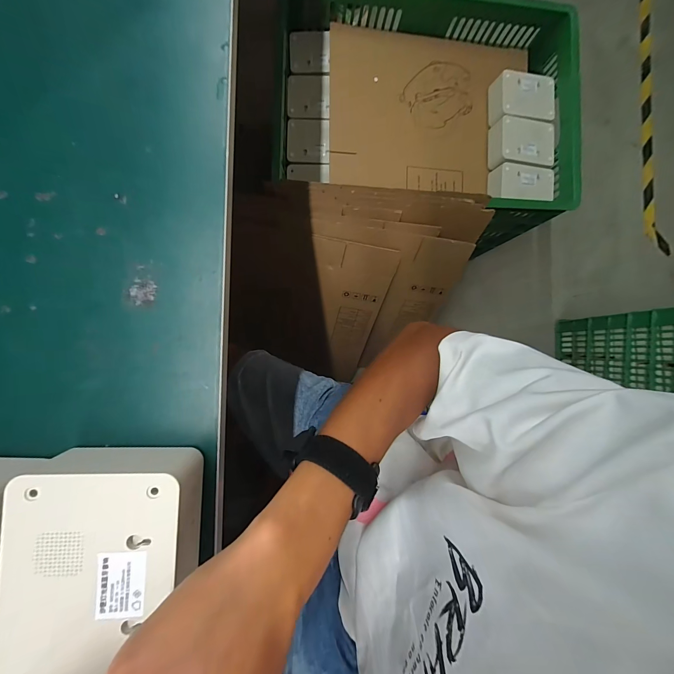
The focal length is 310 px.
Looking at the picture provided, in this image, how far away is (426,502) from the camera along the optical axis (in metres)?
0.256

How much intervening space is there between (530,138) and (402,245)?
39.4cm

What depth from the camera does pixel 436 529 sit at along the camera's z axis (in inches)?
9.77

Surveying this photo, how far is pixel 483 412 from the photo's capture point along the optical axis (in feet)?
0.644

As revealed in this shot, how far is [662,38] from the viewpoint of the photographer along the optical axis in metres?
1.100

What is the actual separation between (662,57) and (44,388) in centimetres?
194.1

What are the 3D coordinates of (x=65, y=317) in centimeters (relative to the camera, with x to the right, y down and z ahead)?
(-21.8, -1.6, 25.1)

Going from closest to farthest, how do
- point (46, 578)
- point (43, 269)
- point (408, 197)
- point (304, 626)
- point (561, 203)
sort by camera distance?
point (46, 578) → point (43, 269) → point (304, 626) → point (408, 197) → point (561, 203)

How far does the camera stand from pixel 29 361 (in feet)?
0.805

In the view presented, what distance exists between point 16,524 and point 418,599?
0.299m

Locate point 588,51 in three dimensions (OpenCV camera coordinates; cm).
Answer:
(86.8, -98.4, 107.7)

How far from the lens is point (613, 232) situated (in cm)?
110.2

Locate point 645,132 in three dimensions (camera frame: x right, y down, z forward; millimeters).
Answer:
(1083, -717, 1098)

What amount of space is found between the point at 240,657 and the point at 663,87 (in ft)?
6.139

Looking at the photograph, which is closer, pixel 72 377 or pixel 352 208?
pixel 72 377

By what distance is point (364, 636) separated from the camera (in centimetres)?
35.0

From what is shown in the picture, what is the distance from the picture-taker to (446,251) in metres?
0.658

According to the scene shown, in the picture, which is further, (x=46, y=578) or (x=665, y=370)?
(x=665, y=370)

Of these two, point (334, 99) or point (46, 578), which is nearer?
point (46, 578)

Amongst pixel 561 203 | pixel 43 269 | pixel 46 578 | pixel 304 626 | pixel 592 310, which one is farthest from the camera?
pixel 592 310

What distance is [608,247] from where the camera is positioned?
3.634 ft

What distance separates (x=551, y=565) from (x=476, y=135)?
856 millimetres

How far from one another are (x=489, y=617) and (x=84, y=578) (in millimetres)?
252
